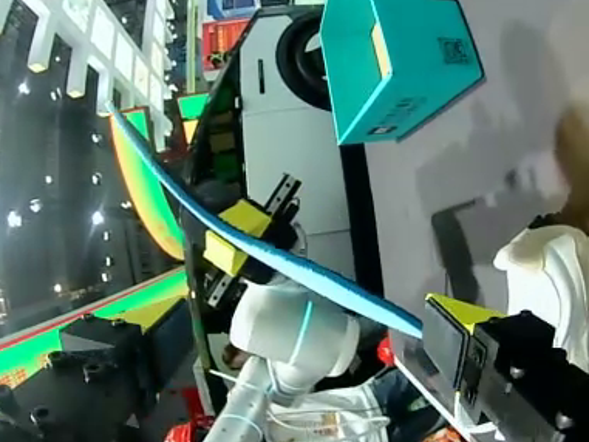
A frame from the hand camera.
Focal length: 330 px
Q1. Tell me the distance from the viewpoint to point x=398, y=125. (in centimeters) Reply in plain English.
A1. From the lens, point x=398, y=125 is about 58.4 cm away.

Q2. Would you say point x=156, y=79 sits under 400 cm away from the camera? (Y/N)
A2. N.

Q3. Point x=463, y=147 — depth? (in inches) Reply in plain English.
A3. From the viewpoint of this photo, point x=463, y=147 is 17.6 in away.

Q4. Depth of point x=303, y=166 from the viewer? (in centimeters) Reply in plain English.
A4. The distance from the camera to point x=303, y=166 is 271.0 cm.

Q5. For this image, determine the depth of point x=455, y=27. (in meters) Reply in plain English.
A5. Point x=455, y=27 has a depth from the camera of 0.348 m.

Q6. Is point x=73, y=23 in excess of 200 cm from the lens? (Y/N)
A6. Y.

